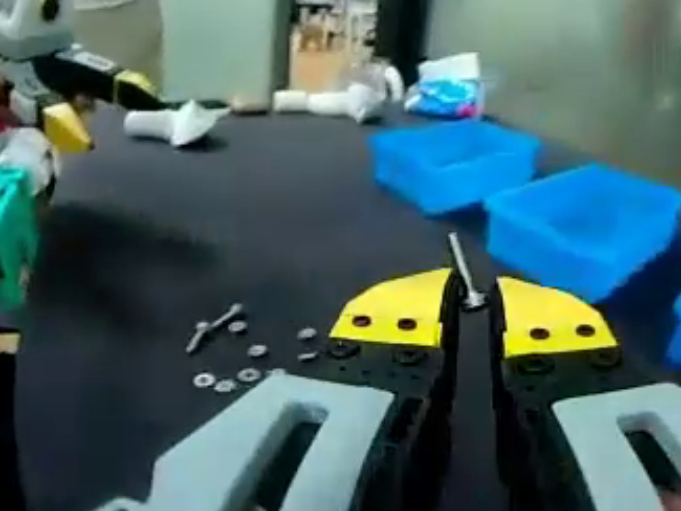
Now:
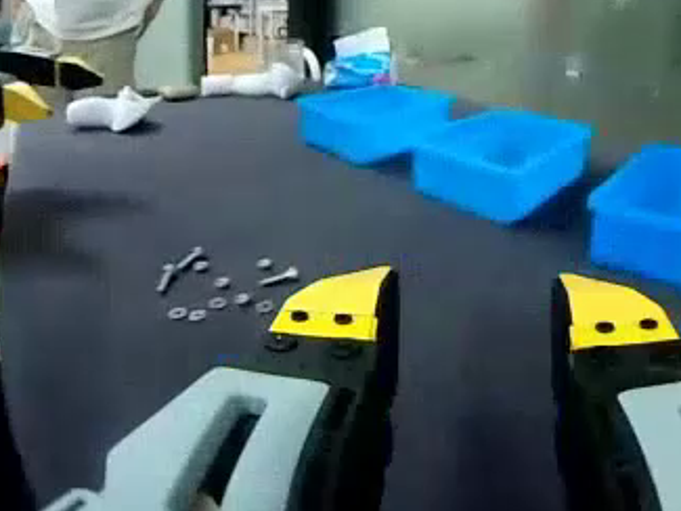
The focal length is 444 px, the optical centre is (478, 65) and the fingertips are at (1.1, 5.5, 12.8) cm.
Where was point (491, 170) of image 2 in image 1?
[575, 249]
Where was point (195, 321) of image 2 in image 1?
[222, 392]
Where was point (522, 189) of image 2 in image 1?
[606, 272]
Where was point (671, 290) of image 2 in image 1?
out of view
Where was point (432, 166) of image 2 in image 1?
[510, 233]
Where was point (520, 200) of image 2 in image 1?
[603, 278]
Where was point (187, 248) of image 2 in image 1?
[226, 304]
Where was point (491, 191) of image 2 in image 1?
[571, 270]
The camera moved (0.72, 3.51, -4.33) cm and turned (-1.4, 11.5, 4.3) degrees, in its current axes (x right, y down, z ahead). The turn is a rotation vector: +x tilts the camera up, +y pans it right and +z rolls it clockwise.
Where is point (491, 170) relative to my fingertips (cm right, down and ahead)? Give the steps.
In image 1: (575, 249)
Lens distortion: too large to triangulate
Depth by eye ≈ 34.1 cm
Right of the camera = (x − centre x) × depth ÷ focal length = (491 − 478) × 34.1 ÷ 444 = 1.0 cm
Down from the camera = (y − centre y) × depth ÷ focal length = (170 − 65) × 34.1 ÷ 444 = 8.1 cm
Offset = (right, down, depth) − fingertips = (1.0, 8.1, 34.1) − (1.1, 5.5, 12.8) = (-0.1, 2.6, 21.3) cm
Would closing now pinch that exact spot? no
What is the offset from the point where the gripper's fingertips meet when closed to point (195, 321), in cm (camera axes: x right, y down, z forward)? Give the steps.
In image 1: (222, 392)
Lens distortion: too large to triangulate
Depth by eye ≈ 17.8 cm
Right of the camera ≈ -15.7 cm
Down from the camera ≈ 14.2 cm
Offset = (right, down, depth) − fingertips = (-15.7, 14.2, 17.8) − (1.1, 5.5, 12.8) = (-16.8, 8.7, 5.0) cm
Would closing now pinch that exact spot? no
